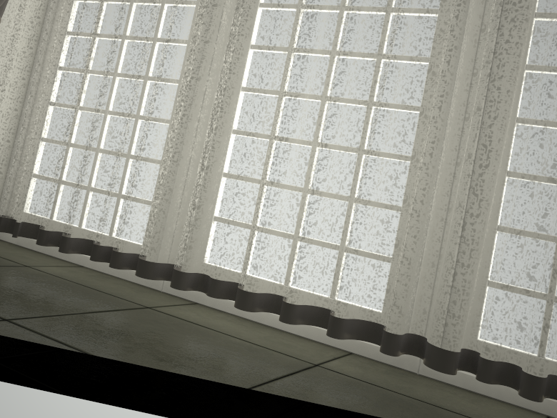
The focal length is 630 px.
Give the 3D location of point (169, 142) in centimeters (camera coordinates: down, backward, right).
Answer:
(-22, -208, -36)

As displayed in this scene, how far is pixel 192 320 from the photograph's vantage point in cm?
207

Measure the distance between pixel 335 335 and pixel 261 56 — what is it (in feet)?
2.99

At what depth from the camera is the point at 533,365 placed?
5.06ft

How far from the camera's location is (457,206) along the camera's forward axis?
167cm

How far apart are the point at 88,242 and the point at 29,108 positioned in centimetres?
59

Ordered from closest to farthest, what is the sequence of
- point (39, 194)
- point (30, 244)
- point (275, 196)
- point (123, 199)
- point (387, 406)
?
point (387, 406), point (275, 196), point (123, 199), point (39, 194), point (30, 244)

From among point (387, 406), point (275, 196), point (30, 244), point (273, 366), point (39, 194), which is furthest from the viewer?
point (30, 244)

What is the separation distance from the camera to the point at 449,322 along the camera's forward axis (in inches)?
64.3

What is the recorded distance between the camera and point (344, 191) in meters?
1.89

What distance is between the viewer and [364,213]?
1.77 metres

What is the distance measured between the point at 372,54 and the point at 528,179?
1.92ft

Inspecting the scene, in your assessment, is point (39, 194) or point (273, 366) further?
point (39, 194)

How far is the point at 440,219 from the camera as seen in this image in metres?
1.76

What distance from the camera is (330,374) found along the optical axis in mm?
1772

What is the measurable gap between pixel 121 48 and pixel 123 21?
0.10 meters

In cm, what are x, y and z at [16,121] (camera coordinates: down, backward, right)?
(-34, -245, -104)

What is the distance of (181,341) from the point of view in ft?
5.80

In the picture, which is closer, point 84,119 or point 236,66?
point 236,66

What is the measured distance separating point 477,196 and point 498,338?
351mm

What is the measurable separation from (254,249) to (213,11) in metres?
0.81

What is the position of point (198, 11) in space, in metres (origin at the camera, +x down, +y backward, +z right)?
(-0.67, -2.09, -0.27)

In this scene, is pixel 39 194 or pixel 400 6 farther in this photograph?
pixel 39 194
